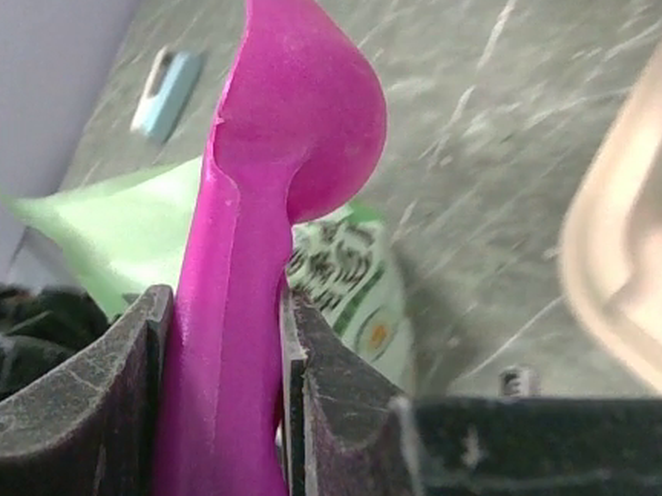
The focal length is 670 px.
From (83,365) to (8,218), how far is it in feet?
2.802

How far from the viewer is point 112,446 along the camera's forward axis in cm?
7.9

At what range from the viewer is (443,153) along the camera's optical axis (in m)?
0.543

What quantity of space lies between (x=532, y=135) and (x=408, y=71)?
0.425 ft

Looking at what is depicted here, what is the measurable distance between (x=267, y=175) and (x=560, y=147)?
386 millimetres

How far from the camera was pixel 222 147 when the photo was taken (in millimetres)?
153

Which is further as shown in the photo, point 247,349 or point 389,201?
point 389,201

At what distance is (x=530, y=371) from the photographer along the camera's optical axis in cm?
47.3

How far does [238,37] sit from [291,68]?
580mm

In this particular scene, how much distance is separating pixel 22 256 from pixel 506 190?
662 millimetres

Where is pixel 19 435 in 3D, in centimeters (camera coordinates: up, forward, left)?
(-1.9, 6.4, 3.1)

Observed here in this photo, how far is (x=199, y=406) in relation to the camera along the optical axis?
11.4cm

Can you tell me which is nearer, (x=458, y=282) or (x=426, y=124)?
(x=458, y=282)

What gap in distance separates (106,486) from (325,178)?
0.109 m

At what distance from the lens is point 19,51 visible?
76.8 centimetres

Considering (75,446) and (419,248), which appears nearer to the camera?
(75,446)

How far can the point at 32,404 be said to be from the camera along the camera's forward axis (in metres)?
0.080

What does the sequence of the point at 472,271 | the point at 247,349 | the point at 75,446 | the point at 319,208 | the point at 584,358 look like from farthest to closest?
the point at 472,271
the point at 584,358
the point at 319,208
the point at 247,349
the point at 75,446

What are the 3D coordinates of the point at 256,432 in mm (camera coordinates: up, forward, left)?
(-31, 115, 13)

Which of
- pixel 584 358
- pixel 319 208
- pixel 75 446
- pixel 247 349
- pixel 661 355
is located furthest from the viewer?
pixel 584 358

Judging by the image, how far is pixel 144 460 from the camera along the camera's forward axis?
0.340 feet

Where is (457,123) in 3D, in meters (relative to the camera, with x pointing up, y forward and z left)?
(0.100, 0.541, -0.099)

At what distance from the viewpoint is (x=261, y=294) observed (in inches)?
5.18
